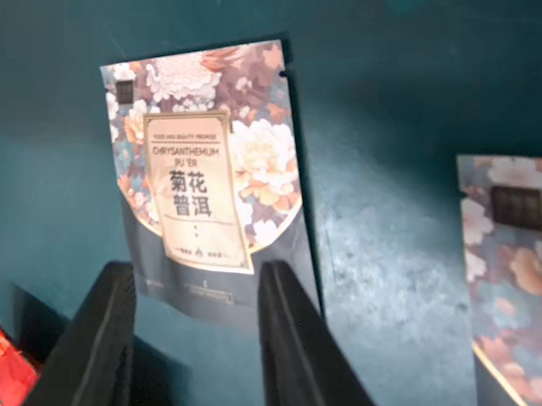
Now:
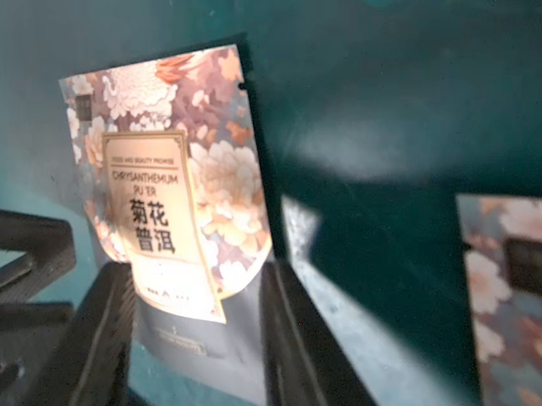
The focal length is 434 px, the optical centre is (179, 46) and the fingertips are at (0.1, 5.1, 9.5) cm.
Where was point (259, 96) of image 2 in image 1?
[297, 82]
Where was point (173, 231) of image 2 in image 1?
[211, 196]
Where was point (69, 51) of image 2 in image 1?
[107, 43]
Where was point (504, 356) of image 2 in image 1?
[486, 275]
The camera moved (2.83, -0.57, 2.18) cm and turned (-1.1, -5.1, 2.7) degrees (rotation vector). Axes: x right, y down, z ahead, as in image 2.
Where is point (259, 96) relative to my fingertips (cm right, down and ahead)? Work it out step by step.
In image 1: (297, 82)
Lens distortion: small
With the camera's turn undone = (297, 82) rotated by (1.1, 5.1, -2.7) degrees = (341, 68)
Shift in x = 341 - 259 = 82 px
Pixels from centre = 341 - 179 = 162 px
Depth = (focal length · move right - pixels from centre · move ahead) / shift = (434 · 2.83 - 162 · 2.18) / 82 = (1228.22 - 353.16) / 82 = 875.06 / 82 = 10.7 cm
Right of the camera = (x - centre x) · depth / focal length = (259 - 179) · 10.7 / 434 = 2.0 cm
Down from the camera = (y - centre y) · depth / focal length = (96 - 46) · 10.7 / 434 = 1.2 cm
From the fingertips = (right, down, depth) - fingertips = (2.0, 1.2, 10.7) - (0.1, 5.1, 9.5) = (1.9, -3.9, 1.2) cm
Between the fingers? no
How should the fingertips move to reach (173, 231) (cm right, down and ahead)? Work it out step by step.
In image 1: (211, 196)
Lens distortion: small
With the camera's turn undone = (211, 196) rotated by (1.1, 5.1, -2.7) degrees = (257, 186)
Shift in x = 257 - 173 = 84 px
Pixels from centre = 257 - 179 = 78 px
Depth = (focal length · move right - pixels from centre · move ahead) / shift = (434 · 2.83 - 78 · 2.18) / 84 = (1228.22 - 170.04) / 84 = 1058.18 / 84 = 12.6 cm
Right of the camera ≈ -0.2 cm
Down from the camera ≈ 5.0 cm
From the fingertips = (right, down, depth) - fingertips = (-0.2, 5.0, 12.6) - (0.1, 5.1, 9.5) = (-0.3, -0.1, 3.1) cm
Between the fingers? no
